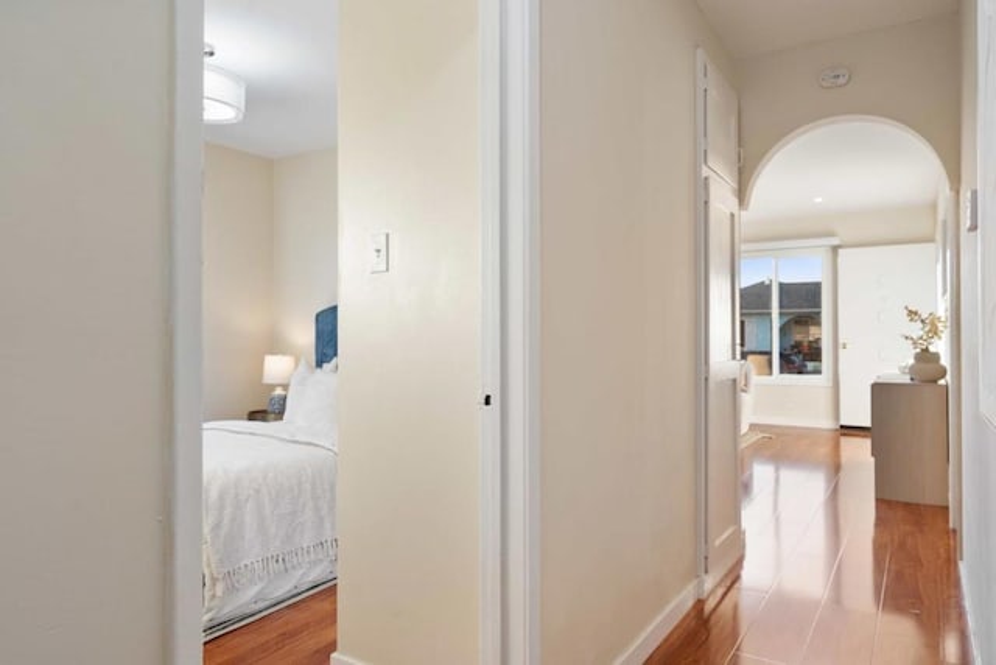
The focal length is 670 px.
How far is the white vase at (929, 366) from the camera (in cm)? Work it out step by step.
Endpoints: (907, 370), (946, 370)
Physical size ≈ 27.3 cm
Size in the image = 946 − 907 = 39 px
Distance from the camera = focal length × physical size ÷ size in the image = 670 × 27.3 ÷ 39 = 469.0 cm
